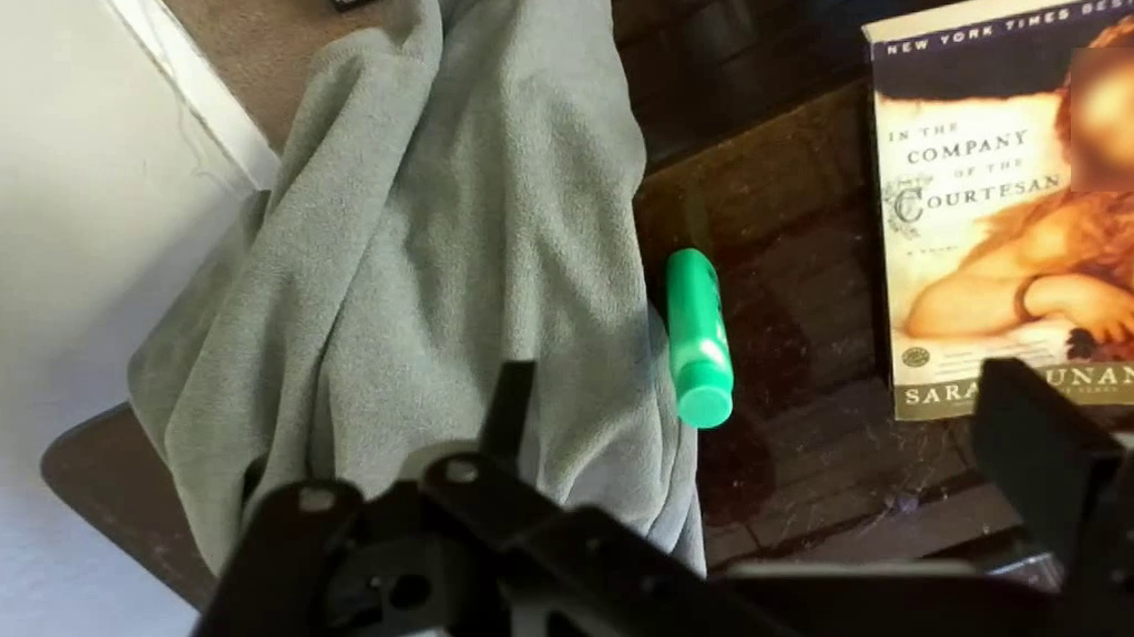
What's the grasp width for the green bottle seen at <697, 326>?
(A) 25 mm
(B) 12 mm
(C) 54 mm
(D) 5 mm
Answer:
A
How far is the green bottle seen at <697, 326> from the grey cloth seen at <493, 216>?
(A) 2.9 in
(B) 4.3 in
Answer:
B
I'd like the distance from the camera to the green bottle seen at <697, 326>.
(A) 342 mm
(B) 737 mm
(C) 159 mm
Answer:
A
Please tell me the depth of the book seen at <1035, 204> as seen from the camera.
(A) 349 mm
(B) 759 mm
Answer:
A
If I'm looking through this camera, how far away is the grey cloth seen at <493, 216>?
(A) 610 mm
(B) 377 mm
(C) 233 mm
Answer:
B
